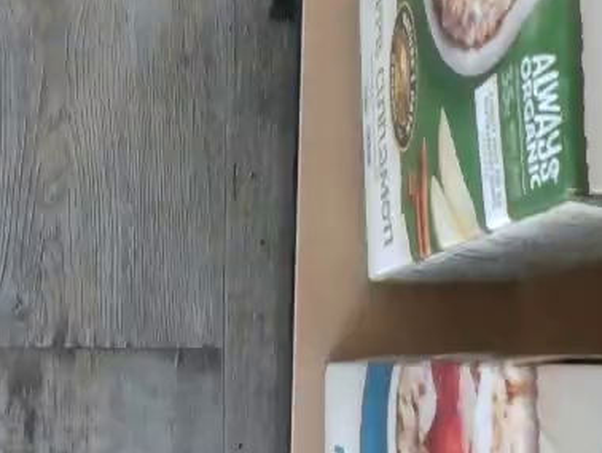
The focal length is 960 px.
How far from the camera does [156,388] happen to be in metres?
0.46

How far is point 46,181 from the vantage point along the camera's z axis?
47.5 centimetres

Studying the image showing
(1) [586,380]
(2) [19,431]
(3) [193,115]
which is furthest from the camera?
(3) [193,115]

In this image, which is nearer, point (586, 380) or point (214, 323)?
point (586, 380)

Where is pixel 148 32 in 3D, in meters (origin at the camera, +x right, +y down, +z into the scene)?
(-0.078, -0.099, 0.492)

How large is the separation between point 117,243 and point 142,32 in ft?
0.36

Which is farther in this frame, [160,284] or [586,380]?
[160,284]

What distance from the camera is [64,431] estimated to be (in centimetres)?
45.7

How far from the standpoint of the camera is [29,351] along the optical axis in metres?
0.46

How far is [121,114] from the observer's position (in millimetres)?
484

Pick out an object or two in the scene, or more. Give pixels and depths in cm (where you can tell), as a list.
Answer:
- green apple cinnamon carton [515,53]
- bottom shelf [332,163]
- grey floor [7,228]: 47.0 cm

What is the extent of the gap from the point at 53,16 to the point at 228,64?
3.67 inches

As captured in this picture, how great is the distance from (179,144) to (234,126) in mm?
30

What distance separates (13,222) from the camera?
47.1 centimetres

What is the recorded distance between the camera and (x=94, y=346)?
46.5cm

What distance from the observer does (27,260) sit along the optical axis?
0.47 m

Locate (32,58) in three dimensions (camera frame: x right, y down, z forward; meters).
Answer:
(-0.137, -0.086, 0.485)

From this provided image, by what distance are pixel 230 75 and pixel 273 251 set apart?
93mm
